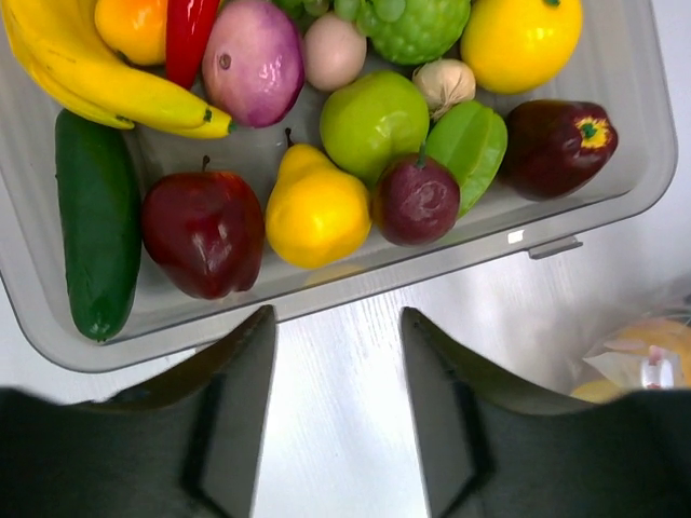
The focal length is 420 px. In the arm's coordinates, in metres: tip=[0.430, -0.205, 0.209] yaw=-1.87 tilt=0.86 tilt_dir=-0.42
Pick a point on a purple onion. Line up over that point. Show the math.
Purple onion: pixel (253, 65)
Where the gripper would land: (318, 292)
Gap right in the picture ≈ -0.042 m
Gap up in the picture ≈ 0.142 m
Picture right, in the arm's axes = (cos(yaw), sin(yaw)) = (cos(-1.87), sin(-1.87)) = (-0.295, -0.956)
Picture up, in the arm's axes = (-sin(yaw), cos(yaw)) = (0.956, -0.295)
Move = gap right × picture right + gap up × picture up = -0.042 × (-0.295, -0.956) + 0.142 × (0.956, -0.295) = (0.148, -0.002) m
New position = tip + move = (0.430, -0.205) + (0.148, -0.002) = (0.578, -0.207) m
Length of the move = √(0.148² + (-0.002)²) = 0.148 m
Already lined up (within 0.02 m)? 0.148 ≥ 0.02, so no
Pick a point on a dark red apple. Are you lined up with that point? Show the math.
Dark red apple: pixel (202, 218)
Where the gripper would land: (318, 292)
Gap right in the picture ≈ -0.071 m
Gap up in the picture ≈ 0.044 m
Picture right, in the arm's axes = (cos(yaw), sin(yaw)) = (cos(-1.87), sin(-1.87)) = (-0.295, -0.956)
Picture up, in the arm's axes = (-sin(yaw), cos(yaw)) = (0.956, -0.295)
Move = gap right × picture right + gap up × picture up = -0.071 × (-0.295, -0.956) + 0.044 × (0.956, -0.295) = (0.063, 0.055) m
New position = tip + move = (0.430, -0.205) + (0.063, 0.055) = (0.493, -0.150) m
Length of the move = √(0.063² + 0.055²) = 0.084 m
Lined up (within 0.02 m)? 0.084 ≥ 0.02, so no
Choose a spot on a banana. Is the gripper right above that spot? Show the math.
Banana: pixel (58, 32)
Where the gripper would land: (318, 292)
Gap right in the picture ≈ -0.152 m
Gap up in the picture ≈ 0.149 m
Picture right, in the arm's axes = (cos(yaw), sin(yaw)) = (cos(-1.87), sin(-1.87)) = (-0.295, -0.956)
Picture up, in the arm's axes = (-sin(yaw), cos(yaw)) = (0.956, -0.295)
Move = gap right × picture right + gap up × picture up = -0.152 × (-0.295, -0.956) + 0.149 × (0.956, -0.295) = (0.187, 0.101) m
New position = tip + move = (0.430, -0.205) + (0.187, 0.101) = (0.617, -0.104) m
Length of the move = √(0.187² + 0.101²) = 0.213 m
Lined up (within 0.02 m)? 0.213 ≥ 0.02, so no
